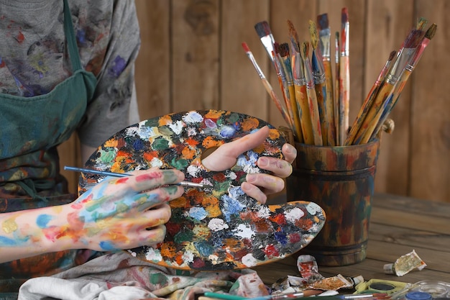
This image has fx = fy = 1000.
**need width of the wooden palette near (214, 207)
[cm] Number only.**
28

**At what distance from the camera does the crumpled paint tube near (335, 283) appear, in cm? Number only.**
156

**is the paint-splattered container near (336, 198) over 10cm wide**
yep

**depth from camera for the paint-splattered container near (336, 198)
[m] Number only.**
1.69

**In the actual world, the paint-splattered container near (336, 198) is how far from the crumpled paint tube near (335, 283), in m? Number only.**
0.18

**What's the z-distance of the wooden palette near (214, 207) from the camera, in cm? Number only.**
159

